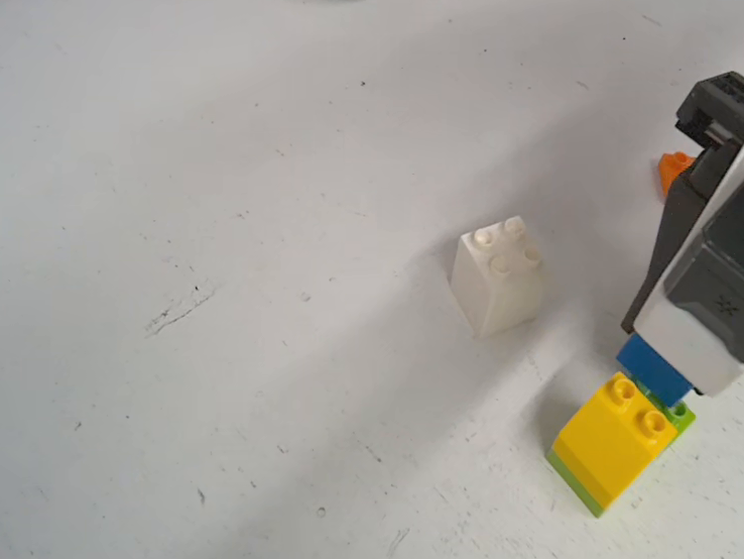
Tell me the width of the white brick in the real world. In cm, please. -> 4.2 centimeters
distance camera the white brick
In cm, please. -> 28.8 centimeters
